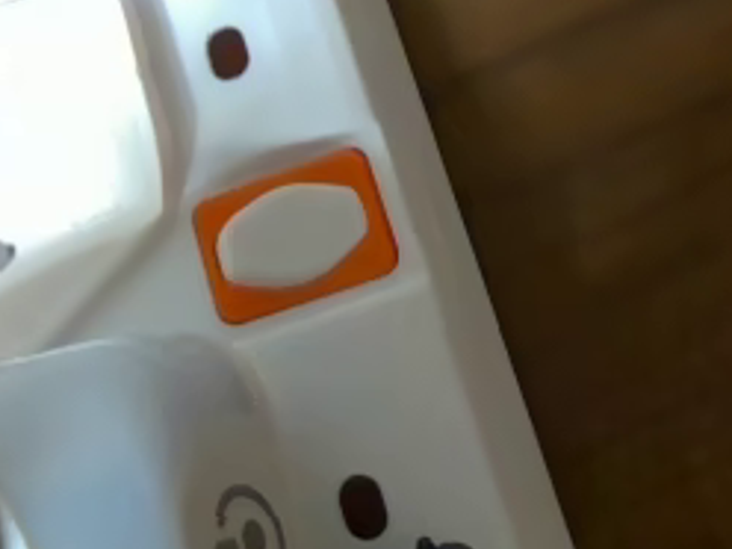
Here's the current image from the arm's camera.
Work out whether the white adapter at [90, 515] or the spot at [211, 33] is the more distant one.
The spot at [211, 33].
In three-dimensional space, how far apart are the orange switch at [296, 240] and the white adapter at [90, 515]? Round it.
About 0.04 m.
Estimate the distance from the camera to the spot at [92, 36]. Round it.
About 0.12 m.
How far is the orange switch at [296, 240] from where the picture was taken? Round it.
About 0.11 m.
